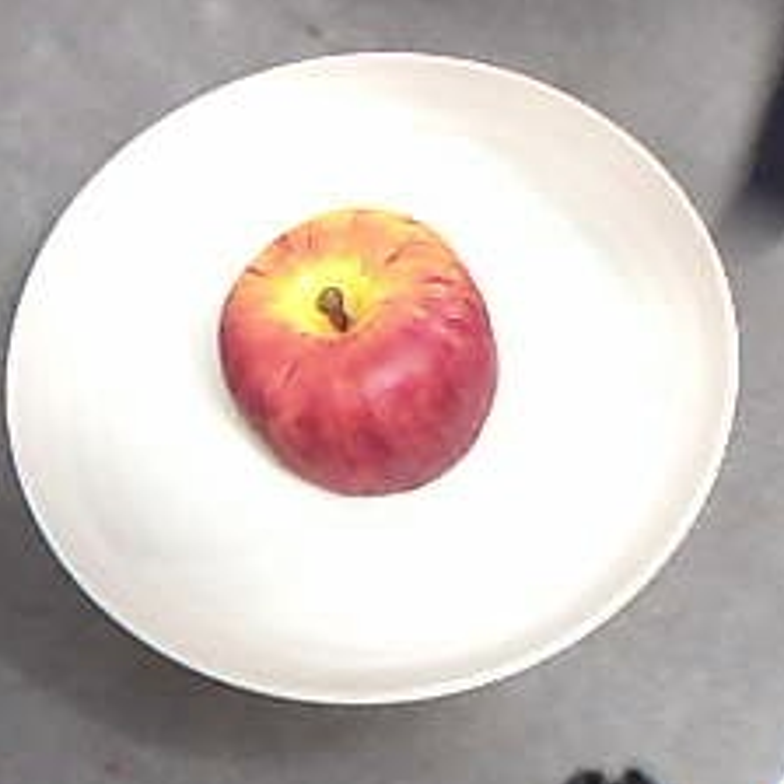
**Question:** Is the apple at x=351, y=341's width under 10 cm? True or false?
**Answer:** True

